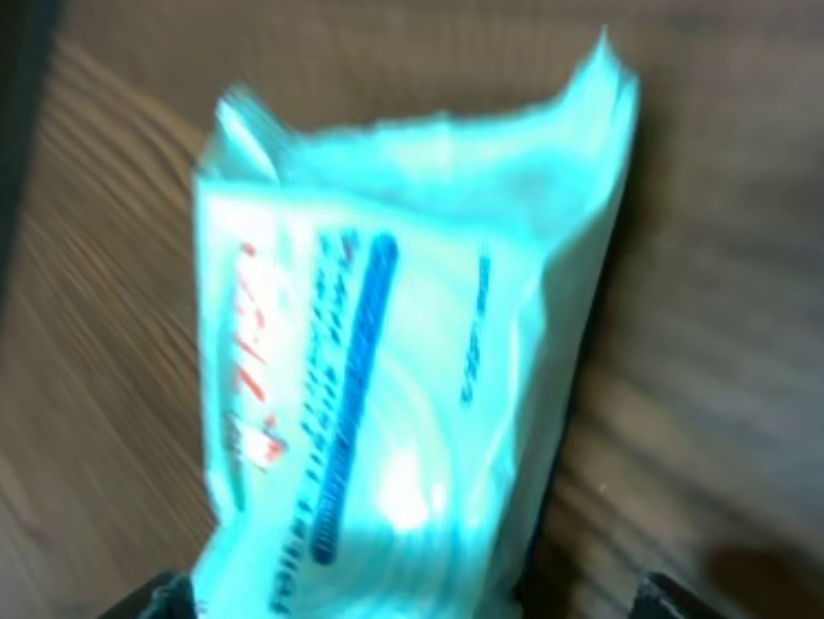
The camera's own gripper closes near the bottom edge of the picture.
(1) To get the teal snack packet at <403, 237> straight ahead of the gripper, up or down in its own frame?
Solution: up
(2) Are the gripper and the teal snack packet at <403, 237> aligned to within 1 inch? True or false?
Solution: false
